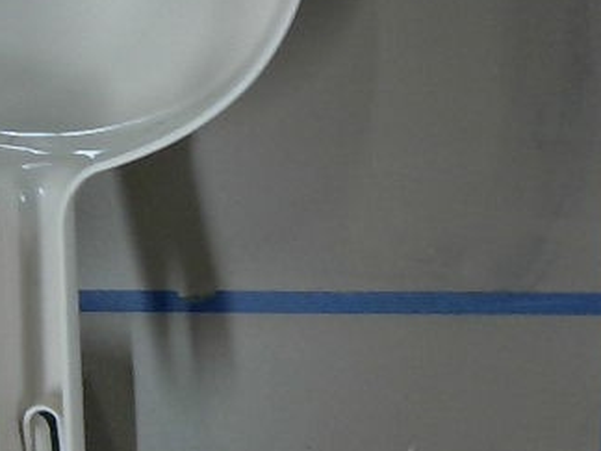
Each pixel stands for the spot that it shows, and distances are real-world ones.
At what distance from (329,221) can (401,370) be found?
0.237ft

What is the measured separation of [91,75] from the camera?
0.362 metres

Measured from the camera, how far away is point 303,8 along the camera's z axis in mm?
356

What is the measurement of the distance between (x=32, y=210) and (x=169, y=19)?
10.3 cm

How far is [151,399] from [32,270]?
105 millimetres

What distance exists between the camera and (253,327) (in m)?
0.378

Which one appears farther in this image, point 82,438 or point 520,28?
point 520,28

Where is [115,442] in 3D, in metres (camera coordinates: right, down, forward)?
(-0.082, 0.097, 0.388)

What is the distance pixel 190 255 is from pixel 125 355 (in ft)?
0.176

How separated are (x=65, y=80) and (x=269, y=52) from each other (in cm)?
9.3

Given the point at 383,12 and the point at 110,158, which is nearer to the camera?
the point at 110,158

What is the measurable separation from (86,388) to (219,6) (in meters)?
0.177

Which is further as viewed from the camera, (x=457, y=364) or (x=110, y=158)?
(x=457, y=364)

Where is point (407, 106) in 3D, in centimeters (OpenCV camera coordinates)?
(4.5, -5.0, 36.1)

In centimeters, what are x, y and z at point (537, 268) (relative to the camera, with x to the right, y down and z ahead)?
(10.1, 1.8, 37.0)

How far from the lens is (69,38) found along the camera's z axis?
0.359m

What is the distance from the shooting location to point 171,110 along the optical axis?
1.188 ft

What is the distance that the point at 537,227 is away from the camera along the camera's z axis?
36.7 cm

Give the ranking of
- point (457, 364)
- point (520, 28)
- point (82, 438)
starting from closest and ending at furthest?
point (82, 438) → point (520, 28) → point (457, 364)

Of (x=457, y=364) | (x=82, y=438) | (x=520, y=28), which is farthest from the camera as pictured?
(x=457, y=364)

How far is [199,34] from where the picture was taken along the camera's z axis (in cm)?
35.6

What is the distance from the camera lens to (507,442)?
1.254 feet

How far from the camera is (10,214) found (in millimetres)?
305
